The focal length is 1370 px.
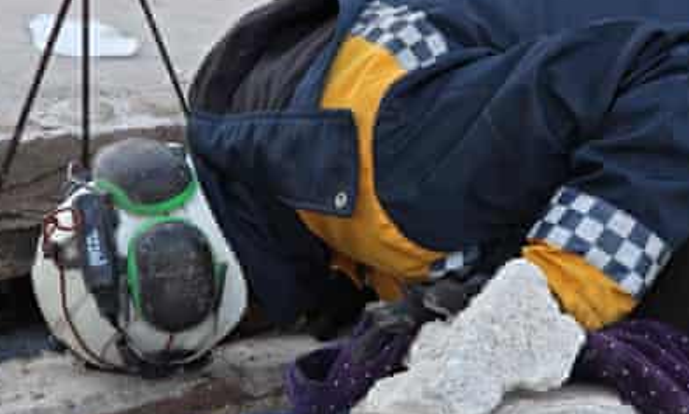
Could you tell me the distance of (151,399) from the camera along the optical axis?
2.96 meters

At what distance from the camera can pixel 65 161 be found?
3.79 meters

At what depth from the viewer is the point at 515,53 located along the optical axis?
2437mm

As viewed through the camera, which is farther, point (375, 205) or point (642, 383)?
point (375, 205)

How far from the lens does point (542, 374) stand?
6.36 feet

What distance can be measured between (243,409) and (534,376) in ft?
4.22

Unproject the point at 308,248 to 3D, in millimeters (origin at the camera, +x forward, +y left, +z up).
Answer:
(2852, 73, -88)

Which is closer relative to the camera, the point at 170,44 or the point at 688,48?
the point at 688,48

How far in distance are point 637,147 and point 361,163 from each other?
1.64 feet

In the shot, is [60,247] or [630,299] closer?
[630,299]

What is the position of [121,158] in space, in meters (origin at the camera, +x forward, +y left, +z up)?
(2.83, 0.45, 0.10)

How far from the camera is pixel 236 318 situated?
2.90 metres

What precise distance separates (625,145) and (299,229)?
757mm

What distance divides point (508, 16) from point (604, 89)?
30 centimetres

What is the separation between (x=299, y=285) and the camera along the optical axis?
9.61 ft

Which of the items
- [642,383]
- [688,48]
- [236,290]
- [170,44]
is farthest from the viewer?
[170,44]

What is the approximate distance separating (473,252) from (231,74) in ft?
2.28

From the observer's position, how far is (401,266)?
2.62 m

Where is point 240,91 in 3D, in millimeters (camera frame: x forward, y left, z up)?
(2867, 213, 237)

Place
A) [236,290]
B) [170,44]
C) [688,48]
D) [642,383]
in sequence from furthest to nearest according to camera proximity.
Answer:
[170,44]
[236,290]
[688,48]
[642,383]

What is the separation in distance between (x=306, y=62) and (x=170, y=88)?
182cm

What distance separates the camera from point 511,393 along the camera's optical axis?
1.98 m

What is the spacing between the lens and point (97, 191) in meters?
2.80
